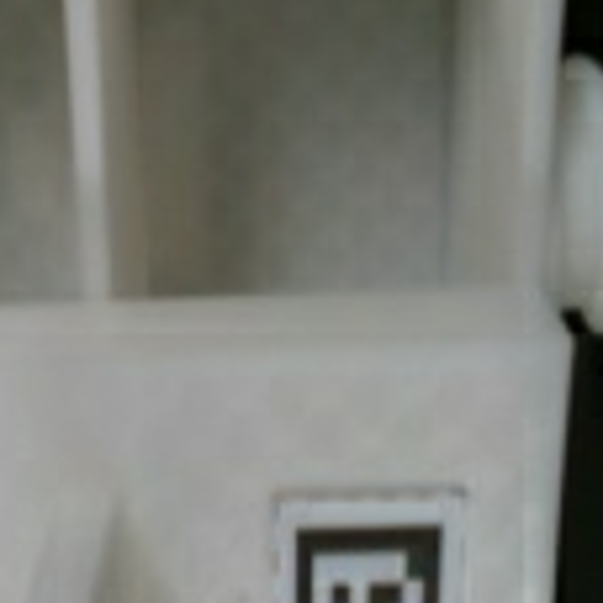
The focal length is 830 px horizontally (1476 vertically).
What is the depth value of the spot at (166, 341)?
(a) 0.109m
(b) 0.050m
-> a
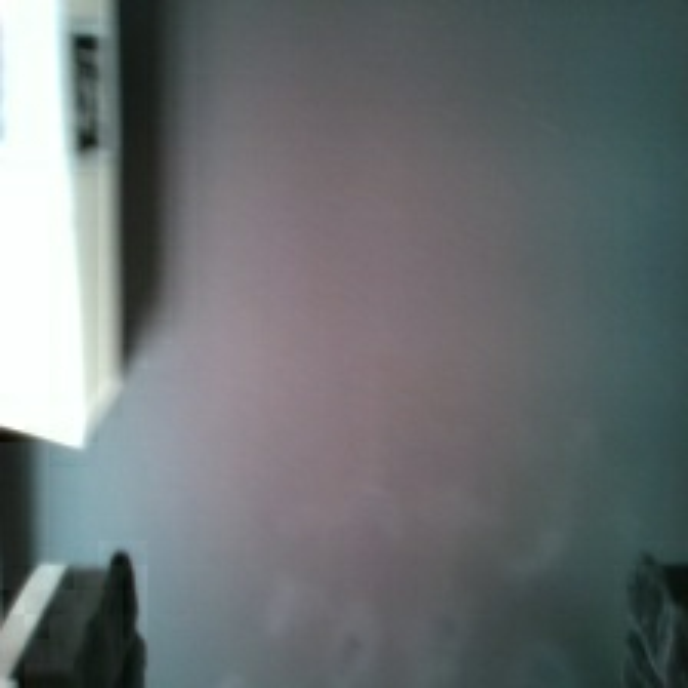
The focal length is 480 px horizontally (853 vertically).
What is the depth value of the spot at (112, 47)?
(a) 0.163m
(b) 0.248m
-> a
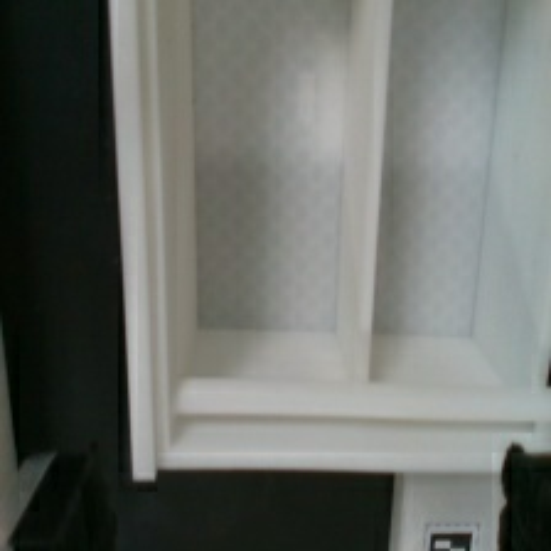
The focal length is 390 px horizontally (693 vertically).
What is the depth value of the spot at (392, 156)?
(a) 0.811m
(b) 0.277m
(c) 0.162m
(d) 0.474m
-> c
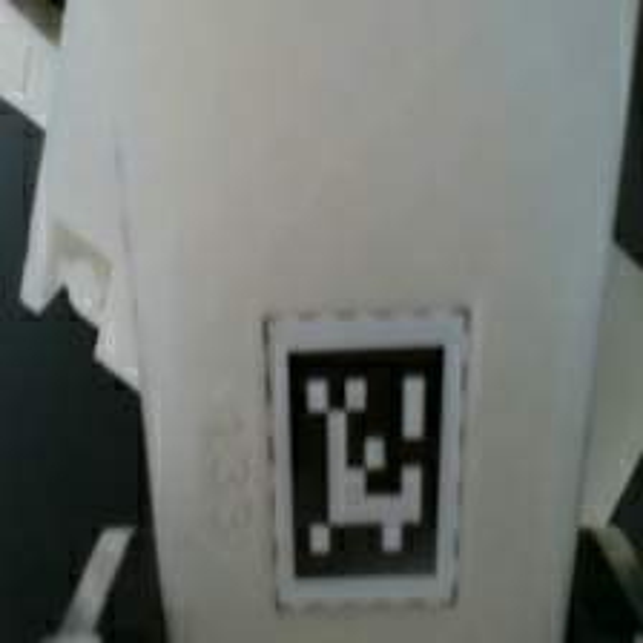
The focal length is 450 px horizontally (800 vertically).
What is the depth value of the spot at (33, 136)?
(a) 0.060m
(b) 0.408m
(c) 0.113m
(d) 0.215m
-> d
